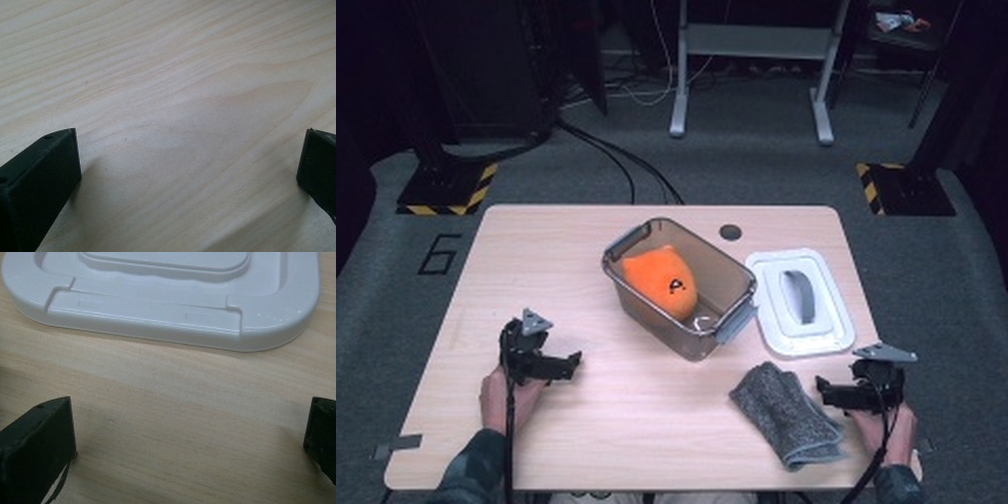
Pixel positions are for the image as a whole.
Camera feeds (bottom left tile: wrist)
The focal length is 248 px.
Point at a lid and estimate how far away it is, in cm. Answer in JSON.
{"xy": [166, 308], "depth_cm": 11.7}
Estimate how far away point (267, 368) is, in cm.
11.4
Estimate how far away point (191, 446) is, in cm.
9.9
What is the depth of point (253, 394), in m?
0.108
